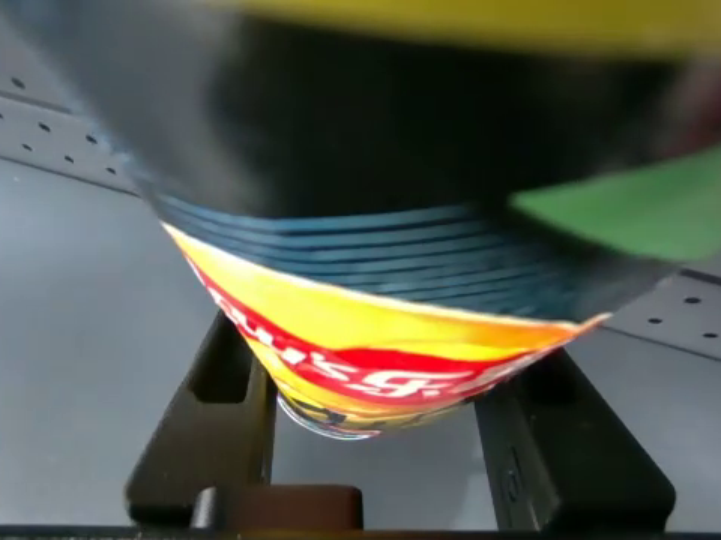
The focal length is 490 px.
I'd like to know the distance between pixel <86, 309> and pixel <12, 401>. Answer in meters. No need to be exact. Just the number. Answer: 0.05
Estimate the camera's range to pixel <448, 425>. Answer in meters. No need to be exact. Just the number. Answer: 0.23
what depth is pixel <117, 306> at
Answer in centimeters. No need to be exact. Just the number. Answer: 24
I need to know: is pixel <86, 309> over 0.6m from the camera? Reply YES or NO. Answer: NO
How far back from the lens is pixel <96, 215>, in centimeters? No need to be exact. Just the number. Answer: 26
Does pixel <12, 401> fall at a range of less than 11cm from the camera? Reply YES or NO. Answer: NO
